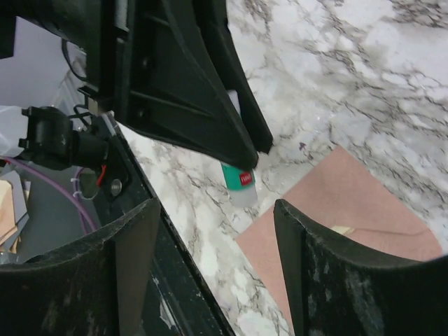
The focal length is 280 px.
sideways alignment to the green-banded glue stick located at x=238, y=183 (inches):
0.5 to the right
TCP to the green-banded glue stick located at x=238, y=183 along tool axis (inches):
0.9
